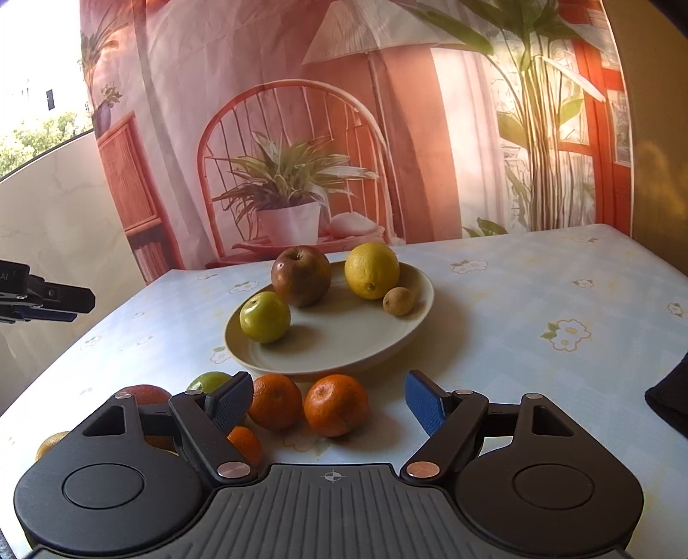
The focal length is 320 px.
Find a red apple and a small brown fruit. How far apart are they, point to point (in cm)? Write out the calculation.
Red apple: at (301, 275), depth ≈ 31.7 cm
Small brown fruit: at (399, 301), depth ≈ 27.4 cm
Offset in the image plane ≈ 9.1 cm
Depth offset = 31.7 - 27.4 = 4.3 cm
Total distance = sqrt(offset in the image plane^2 + depth offset^2) = sqrt(9.1^2 + 4.3^2) = 10.1 cm
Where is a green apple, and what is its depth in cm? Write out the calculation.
Location: (265, 317)
Edges: (247, 300), (283, 336)
Span in pixels = sqrt((283 - 247)^2 + (336 - 300)^2) = 51 px
Real span ≈ 4.6 cm
Depth = focal length * real span / span in pixels = 320 * 4.6 / 51 = 28.9 cm
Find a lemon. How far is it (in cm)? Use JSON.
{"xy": [372, 270], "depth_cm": 29.3}
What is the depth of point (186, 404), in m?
0.09
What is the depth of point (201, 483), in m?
0.05
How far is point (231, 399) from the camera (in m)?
0.11
